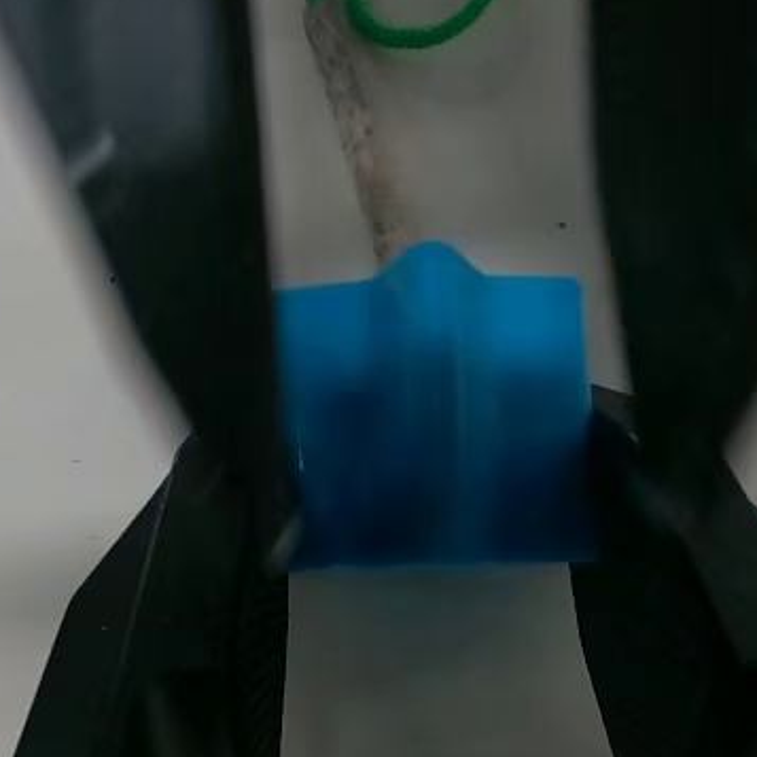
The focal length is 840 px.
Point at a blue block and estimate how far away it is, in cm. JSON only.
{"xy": [439, 418], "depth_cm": 7.6}
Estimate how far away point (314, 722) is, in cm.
8.0
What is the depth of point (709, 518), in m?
0.066
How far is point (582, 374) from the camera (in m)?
0.080
